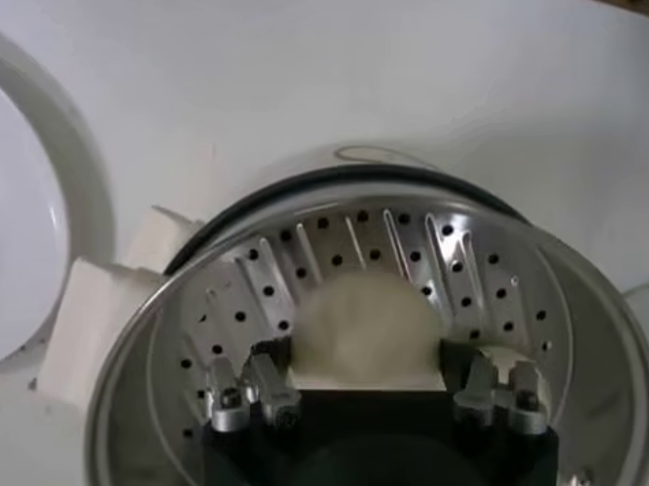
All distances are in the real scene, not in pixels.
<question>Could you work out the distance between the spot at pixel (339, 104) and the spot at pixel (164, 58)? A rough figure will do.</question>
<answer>15 cm.</answer>
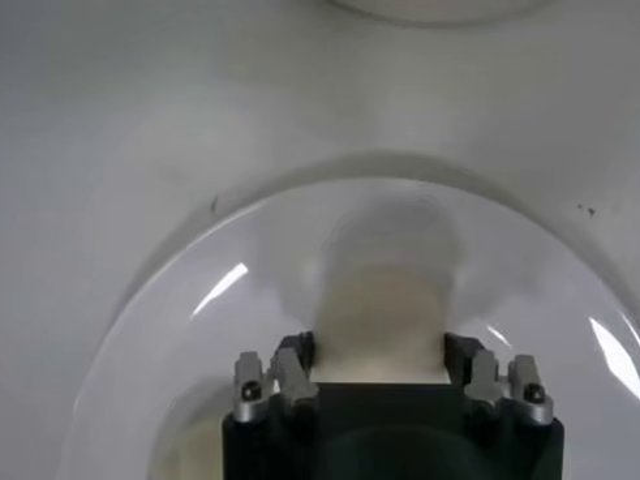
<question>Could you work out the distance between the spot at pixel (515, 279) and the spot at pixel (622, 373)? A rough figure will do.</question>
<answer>8 cm.</answer>
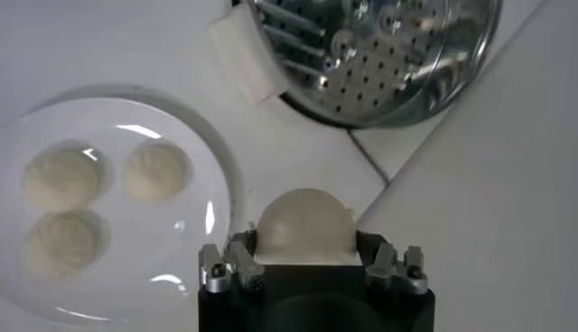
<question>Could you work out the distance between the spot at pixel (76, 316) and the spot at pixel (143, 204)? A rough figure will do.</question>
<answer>18 cm.</answer>
